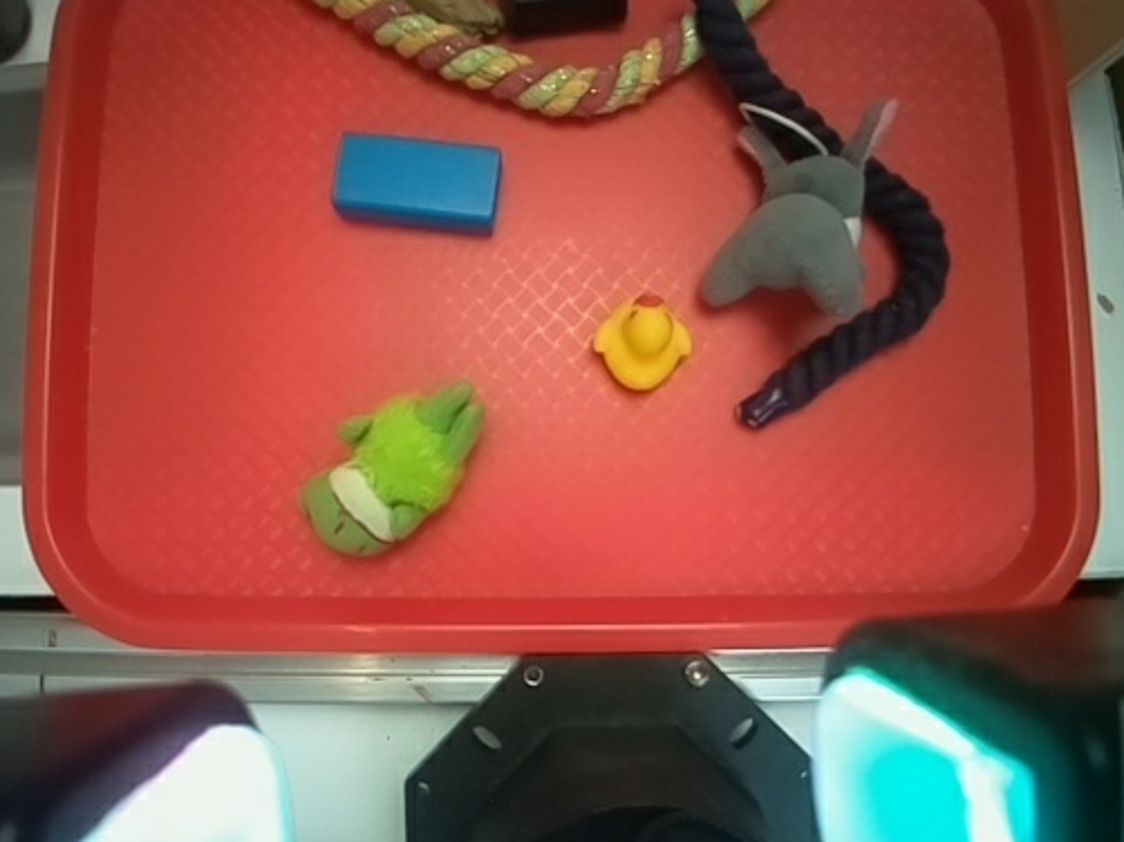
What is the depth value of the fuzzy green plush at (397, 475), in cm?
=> Estimated at 24.8 cm.
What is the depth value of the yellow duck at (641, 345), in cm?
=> Estimated at 26.4 cm.
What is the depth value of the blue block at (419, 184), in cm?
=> Estimated at 27.2 cm.
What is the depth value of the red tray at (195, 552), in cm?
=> Estimated at 27.4 cm.
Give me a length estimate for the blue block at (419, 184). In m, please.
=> It comes to about 0.060 m.
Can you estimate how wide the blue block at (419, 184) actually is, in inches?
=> The blue block at (419, 184): about 1.3 in.
